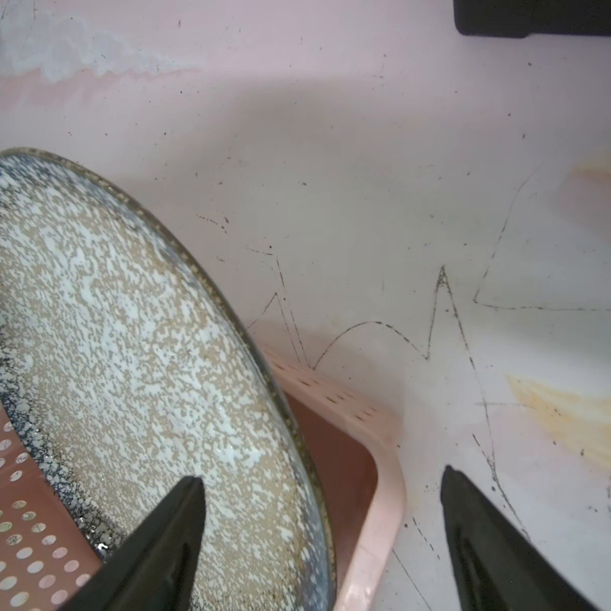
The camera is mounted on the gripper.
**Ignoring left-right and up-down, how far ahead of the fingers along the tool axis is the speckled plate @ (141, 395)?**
The forward offset of the speckled plate @ (141, 395) from the gripper's fingertips along the gripper's pointing direction is 6.8 cm.

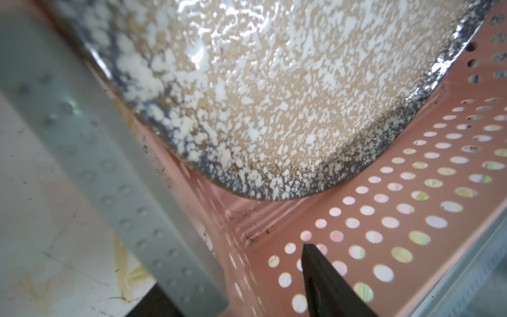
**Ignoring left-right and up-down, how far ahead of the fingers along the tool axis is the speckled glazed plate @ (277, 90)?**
The forward offset of the speckled glazed plate @ (277, 90) from the gripper's fingertips along the gripper's pointing direction is 3.6 cm.

